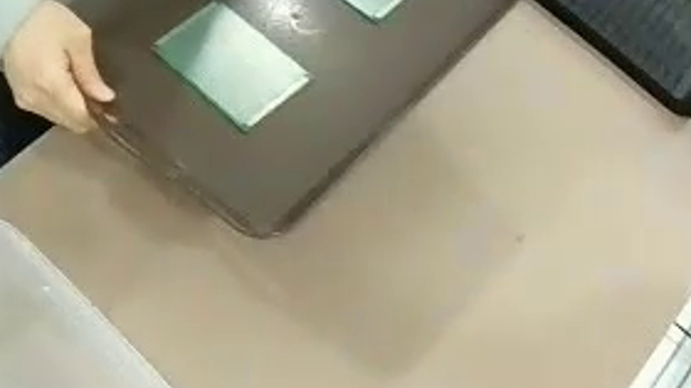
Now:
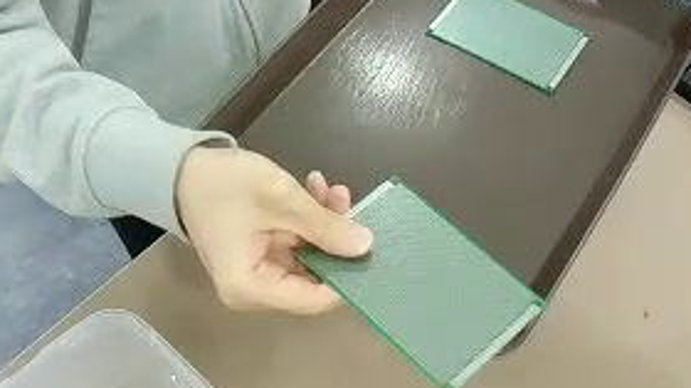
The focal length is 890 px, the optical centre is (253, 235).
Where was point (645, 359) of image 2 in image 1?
[517, 283]
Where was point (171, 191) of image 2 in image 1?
moved
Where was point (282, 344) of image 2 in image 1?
[155, 254]
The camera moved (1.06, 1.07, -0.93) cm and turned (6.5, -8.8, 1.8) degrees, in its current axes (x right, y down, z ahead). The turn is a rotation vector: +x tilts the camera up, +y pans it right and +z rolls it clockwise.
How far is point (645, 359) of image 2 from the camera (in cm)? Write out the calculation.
Same point in image 1: (517, 283)
Lens distortion: too large to triangulate
Depth ≈ 80.2 cm
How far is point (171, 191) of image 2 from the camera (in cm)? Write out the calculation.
Same point in image 1: it moved, so can't triangulate
Depth ≈ 56.3 cm
